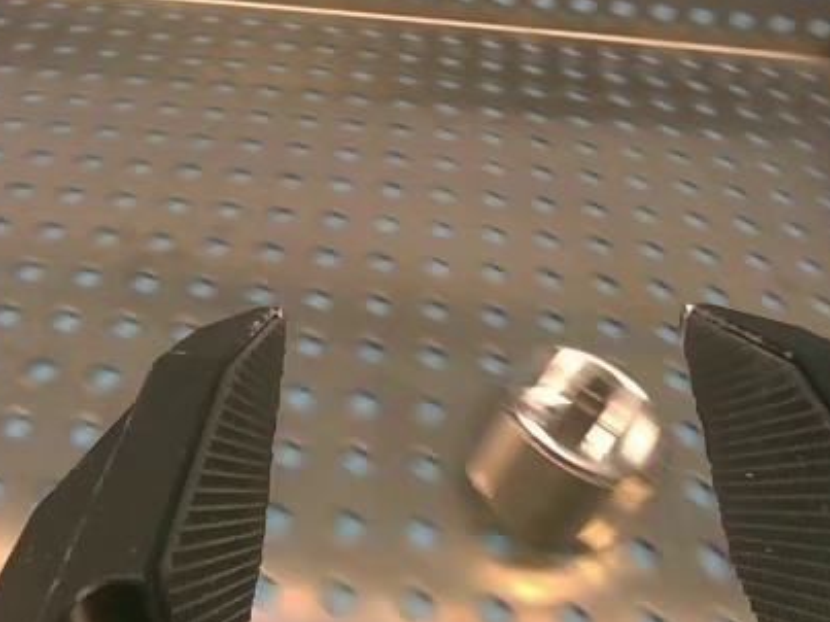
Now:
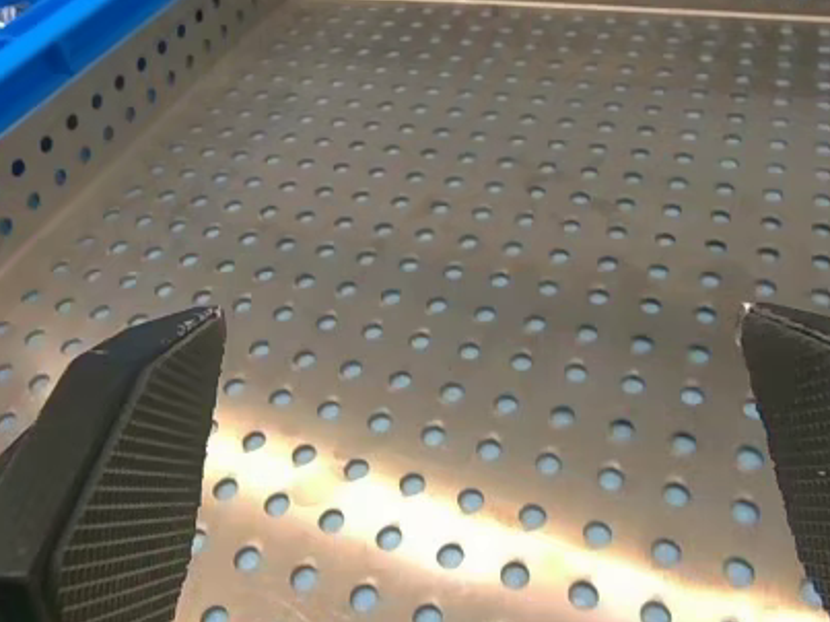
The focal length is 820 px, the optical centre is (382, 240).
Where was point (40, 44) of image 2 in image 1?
out of view
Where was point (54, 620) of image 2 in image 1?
on the gripper
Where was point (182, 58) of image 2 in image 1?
out of view
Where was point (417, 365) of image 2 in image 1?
out of view
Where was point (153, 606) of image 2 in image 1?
on the gripper
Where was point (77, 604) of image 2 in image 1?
on the gripper
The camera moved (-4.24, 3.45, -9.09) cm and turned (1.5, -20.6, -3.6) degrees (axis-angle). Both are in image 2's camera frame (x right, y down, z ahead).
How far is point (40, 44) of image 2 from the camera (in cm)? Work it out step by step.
Same point in image 1: out of view, so can't triangulate
Estimated depth ~ 36.4 cm
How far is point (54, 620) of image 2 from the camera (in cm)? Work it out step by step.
Same point in image 1: it moves with the camera, so can't triangulate
Estimated depth ~ 5.9 cm
